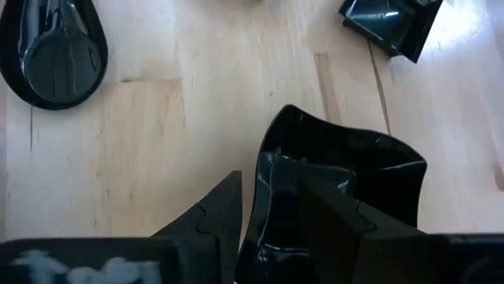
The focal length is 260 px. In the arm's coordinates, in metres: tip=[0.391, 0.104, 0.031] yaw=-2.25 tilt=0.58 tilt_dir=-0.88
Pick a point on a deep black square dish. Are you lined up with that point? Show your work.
Deep black square dish: at (392, 22)
Going straight down, the gripper lands at: (273, 185)
Offset right in the image ≈ 0.092 m
Offset up in the image ≈ 0.113 m
Image right, in the arm's axes = (cos(yaw), sin(yaw)) = (cos(-2.25), sin(-2.25)) = (-0.628, -0.778)
Image up, in the arm's axes = (-sin(yaw), cos(yaw)) = (0.778, -0.628)
Move = offset right × image right + offset up × image up = 0.092 × (-0.628, -0.778) + 0.113 × (0.778, -0.628) = (0.030, -0.143) m
New position = tip + move = (0.391, 0.104) + (0.030, -0.143) = (0.421, -0.039) m
Length of the move = √(0.030² + (-0.143)²) = 0.146 m
Lined up (within 0.02 m)? 0.146 ≥ 0.02, so no
